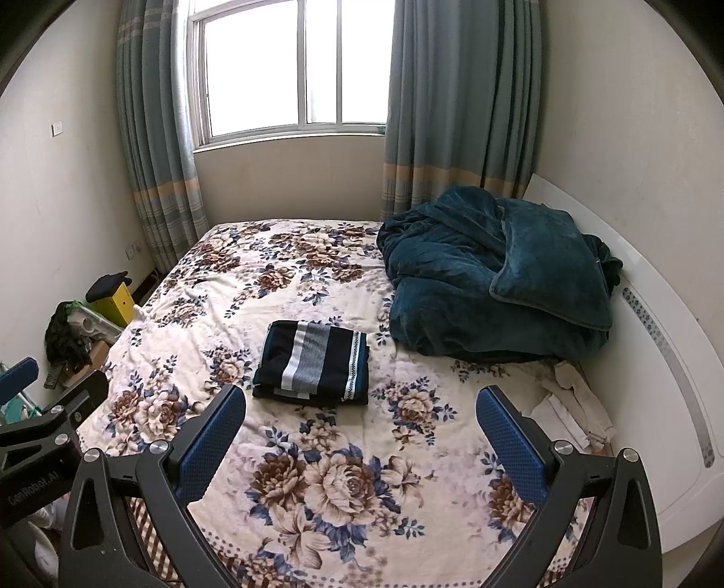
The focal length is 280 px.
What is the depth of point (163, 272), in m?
2.362
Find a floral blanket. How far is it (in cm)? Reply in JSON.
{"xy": [390, 493], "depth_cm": 70.9}
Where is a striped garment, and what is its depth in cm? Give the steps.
Position in the image: (312, 364)
Edge pixels: (261, 356), (367, 372)
Size in pixels = √((367 − 261)² + (372 − 356)²) = 107 px
Actual size ≈ 39.6 cm
Distance = focal length × actual size ÷ size in pixels = 280 × 39.6 ÷ 107 = 103.6 cm
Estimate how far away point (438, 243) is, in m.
1.145
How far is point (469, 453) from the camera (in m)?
0.783
